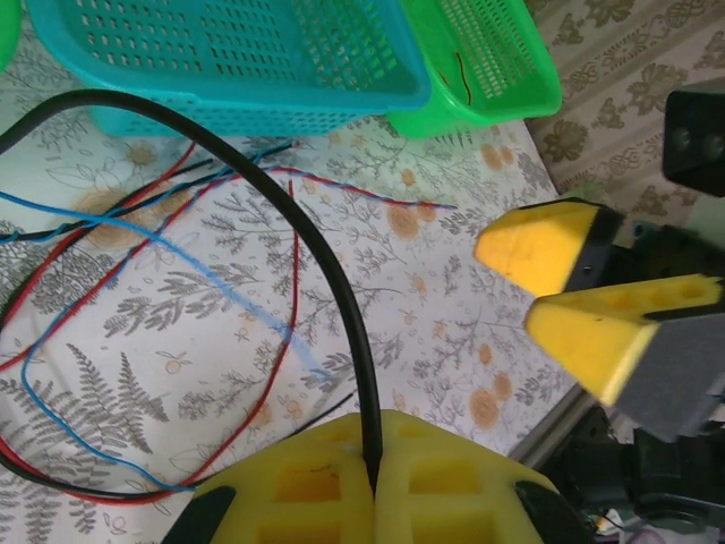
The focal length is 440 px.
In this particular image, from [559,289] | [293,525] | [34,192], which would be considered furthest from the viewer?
[34,192]

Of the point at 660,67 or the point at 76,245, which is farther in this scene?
the point at 660,67

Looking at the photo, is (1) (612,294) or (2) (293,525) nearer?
(2) (293,525)

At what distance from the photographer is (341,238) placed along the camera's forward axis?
393 mm

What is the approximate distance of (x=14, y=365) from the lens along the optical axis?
0.232m

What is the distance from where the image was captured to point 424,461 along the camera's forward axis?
72 millimetres

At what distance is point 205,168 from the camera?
1.095 feet

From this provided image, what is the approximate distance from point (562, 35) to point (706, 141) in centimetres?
59.7

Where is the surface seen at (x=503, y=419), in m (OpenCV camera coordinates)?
(0.139, 0.149, 0.446)

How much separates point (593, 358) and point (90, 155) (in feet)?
1.023

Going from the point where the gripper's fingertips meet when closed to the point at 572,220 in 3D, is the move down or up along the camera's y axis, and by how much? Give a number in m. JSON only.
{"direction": "up", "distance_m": 0.060}

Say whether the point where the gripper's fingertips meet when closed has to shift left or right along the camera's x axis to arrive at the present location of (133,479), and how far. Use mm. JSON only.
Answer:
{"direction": "left", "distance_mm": 134}

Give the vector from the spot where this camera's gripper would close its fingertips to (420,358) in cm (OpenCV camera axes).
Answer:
(4.8, 4.4, 31.1)

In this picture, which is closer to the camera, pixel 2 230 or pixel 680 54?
pixel 2 230

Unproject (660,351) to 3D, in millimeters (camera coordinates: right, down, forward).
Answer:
(95, 26, 142)

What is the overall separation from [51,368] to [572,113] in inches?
28.59

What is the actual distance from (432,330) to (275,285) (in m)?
0.164

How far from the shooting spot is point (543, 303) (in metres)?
0.158

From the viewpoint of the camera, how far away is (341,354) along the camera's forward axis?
356 mm

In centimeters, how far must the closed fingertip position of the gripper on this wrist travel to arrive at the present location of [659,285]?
12.3

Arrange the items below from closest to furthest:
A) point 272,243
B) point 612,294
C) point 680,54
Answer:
point 612,294 → point 272,243 → point 680,54

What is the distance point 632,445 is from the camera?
43.2 centimetres

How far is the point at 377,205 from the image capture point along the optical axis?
43.2 centimetres

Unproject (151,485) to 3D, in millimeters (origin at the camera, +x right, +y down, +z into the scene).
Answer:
(-124, 123, 252)

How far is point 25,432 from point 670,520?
480 millimetres

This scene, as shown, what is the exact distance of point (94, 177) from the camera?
0.285m

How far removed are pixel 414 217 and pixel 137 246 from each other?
26.6 cm
